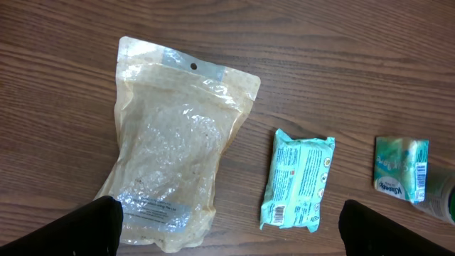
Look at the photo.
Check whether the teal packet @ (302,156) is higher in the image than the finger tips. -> Yes.
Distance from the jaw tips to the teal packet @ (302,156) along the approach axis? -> 163 mm forward.
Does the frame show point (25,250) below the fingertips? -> Yes.
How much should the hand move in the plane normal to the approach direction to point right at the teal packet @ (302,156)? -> You'd move 89 mm right and 79 mm down.
